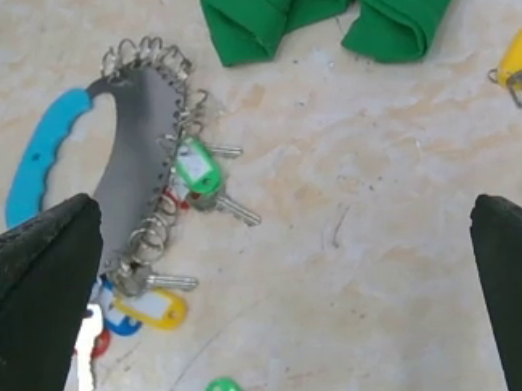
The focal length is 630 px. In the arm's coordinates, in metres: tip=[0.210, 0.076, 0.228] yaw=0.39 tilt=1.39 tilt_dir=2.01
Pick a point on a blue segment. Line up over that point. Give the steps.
Blue segment: at (28, 187)
Going straight down, the gripper lands at: (401, 353)
Offset right in the image: about -0.250 m
Offset up in the image: about 0.120 m
Image right, in the arm's axes = (cos(yaw), sin(yaw)) = (cos(0.39), sin(0.39)) = (0.925, 0.380)
Image up, in the arm's axes = (-sin(yaw), cos(yaw)) = (-0.380, 0.925)
Move = offset right * image right + offset up * image up = -0.250 * (0.925, 0.380) + 0.120 * (-0.380, 0.925) = (-0.277, 0.016) m
Target = tip + move = (0.210, 0.076) + (-0.277, 0.016) = (-0.067, 0.092) m
Length of the move = sqrt((-0.277)^2 + 0.016^2) = 0.277 m
Lined up already (within 0.02 m)? 0.277 >= 0.02, so no
